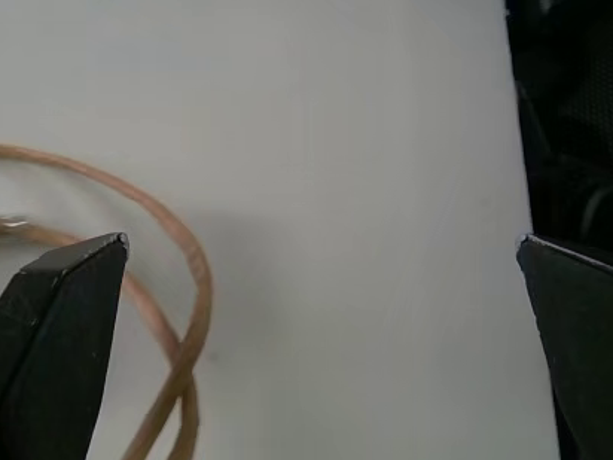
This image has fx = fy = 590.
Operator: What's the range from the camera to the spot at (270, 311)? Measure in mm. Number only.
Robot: 139
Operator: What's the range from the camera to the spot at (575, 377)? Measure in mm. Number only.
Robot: 87
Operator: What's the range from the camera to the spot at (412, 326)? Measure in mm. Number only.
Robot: 157
